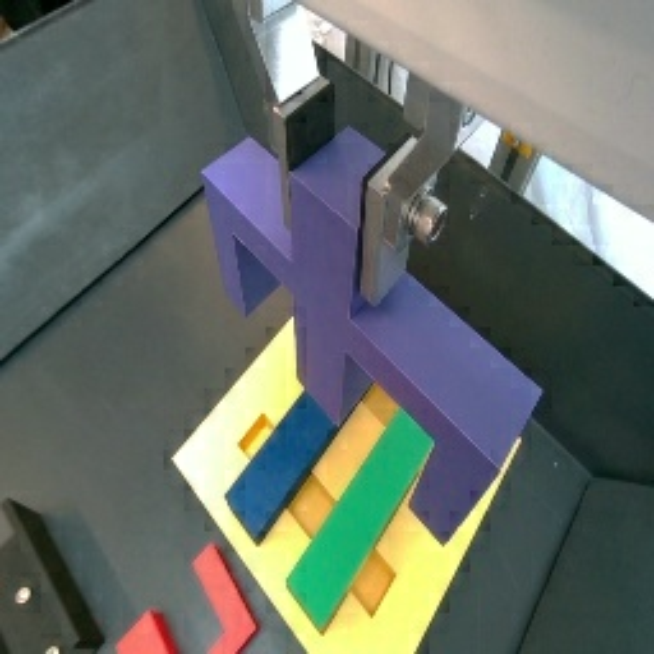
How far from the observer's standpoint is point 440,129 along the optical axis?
0.332ft

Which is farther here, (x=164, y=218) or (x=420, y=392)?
(x=164, y=218)

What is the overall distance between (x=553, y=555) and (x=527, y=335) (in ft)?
0.535

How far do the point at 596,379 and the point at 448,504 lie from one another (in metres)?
0.309

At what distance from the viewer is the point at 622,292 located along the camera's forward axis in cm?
33.2

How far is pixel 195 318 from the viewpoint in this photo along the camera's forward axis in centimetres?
47.9

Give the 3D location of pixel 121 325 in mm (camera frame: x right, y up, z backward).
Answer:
(-236, 1, -472)

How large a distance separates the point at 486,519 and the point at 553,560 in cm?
6.6

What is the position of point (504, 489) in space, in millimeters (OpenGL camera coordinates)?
(191, -126, -409)

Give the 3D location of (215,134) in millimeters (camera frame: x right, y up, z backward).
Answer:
(-147, 204, -563)

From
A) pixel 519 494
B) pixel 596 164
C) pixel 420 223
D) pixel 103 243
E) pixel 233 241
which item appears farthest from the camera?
pixel 103 243

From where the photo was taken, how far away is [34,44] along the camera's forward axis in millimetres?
449

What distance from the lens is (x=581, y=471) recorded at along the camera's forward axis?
41.8 cm

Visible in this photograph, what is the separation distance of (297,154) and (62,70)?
479 millimetres

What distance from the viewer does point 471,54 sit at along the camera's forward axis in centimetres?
6.8

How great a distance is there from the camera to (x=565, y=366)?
0.393 metres

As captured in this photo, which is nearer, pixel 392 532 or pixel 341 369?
pixel 341 369

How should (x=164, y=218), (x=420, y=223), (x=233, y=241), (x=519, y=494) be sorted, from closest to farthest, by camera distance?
(x=420, y=223) → (x=233, y=241) → (x=519, y=494) → (x=164, y=218)

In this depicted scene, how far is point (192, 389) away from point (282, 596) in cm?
20.0

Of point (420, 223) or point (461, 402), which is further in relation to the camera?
point (461, 402)

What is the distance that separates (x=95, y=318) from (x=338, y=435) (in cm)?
31.7

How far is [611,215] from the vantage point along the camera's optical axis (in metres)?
0.456

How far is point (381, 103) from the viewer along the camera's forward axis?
1.379ft
